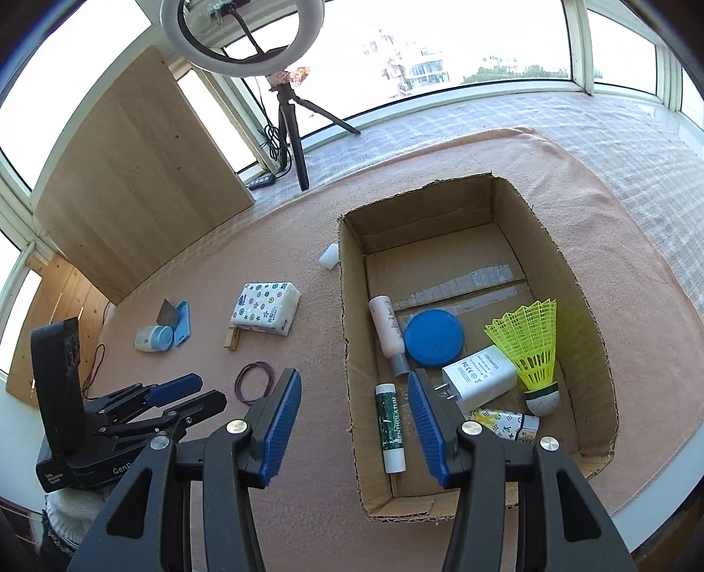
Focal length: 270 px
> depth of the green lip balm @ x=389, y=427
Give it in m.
0.182
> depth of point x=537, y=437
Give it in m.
0.151
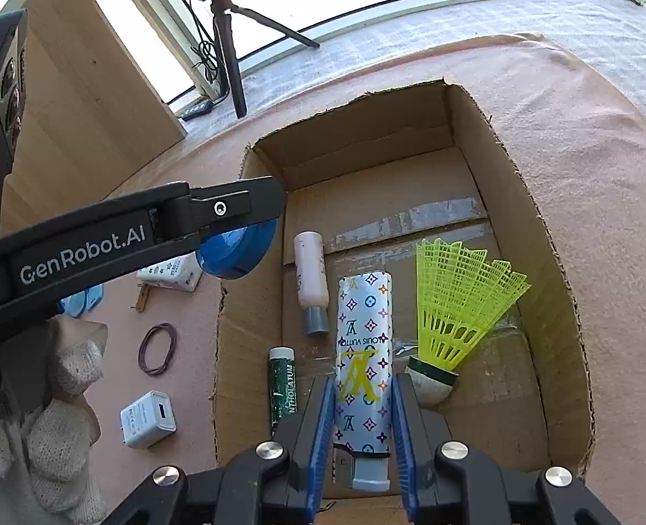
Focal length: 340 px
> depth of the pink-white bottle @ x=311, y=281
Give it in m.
0.216
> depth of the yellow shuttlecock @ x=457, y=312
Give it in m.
0.155
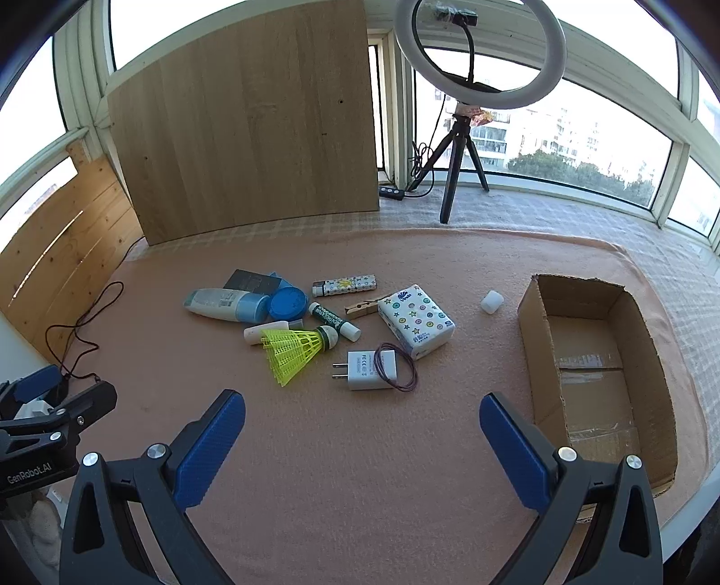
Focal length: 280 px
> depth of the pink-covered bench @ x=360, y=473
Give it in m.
0.215
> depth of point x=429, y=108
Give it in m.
0.423
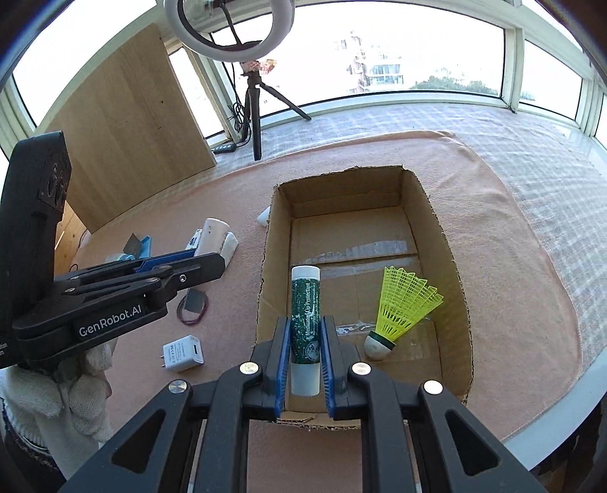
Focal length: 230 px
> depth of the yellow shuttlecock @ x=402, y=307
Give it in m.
0.188
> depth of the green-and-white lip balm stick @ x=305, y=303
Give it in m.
0.116
